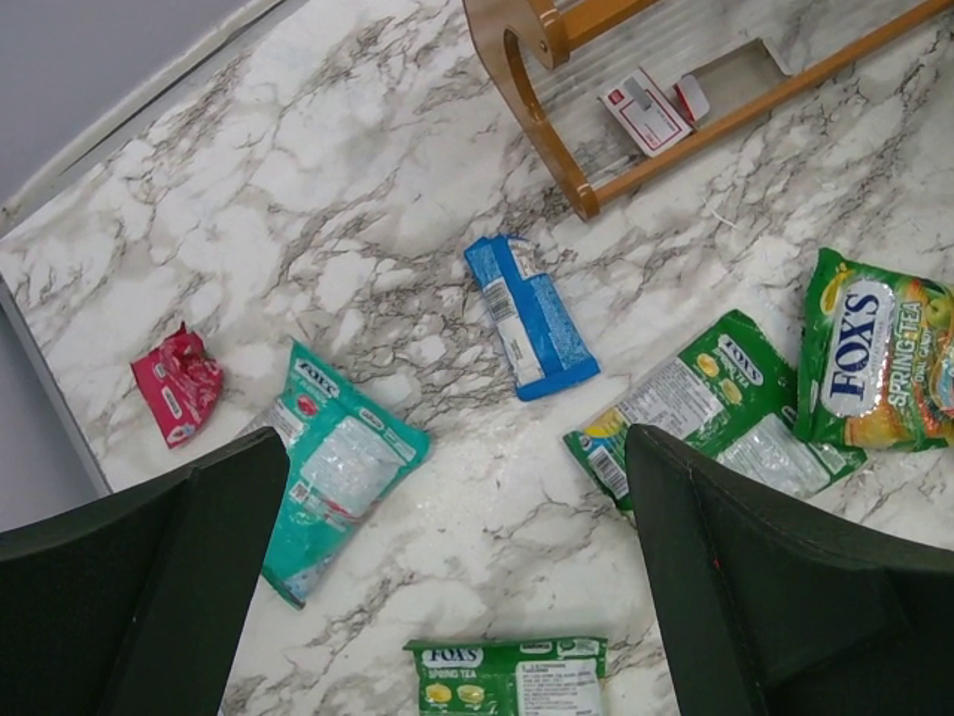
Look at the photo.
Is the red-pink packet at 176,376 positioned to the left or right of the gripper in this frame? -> left
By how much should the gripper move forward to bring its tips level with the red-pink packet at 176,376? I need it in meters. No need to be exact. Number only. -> 0.22
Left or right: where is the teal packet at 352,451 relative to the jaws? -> left
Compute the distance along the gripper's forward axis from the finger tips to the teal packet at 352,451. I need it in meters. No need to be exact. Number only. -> 0.15
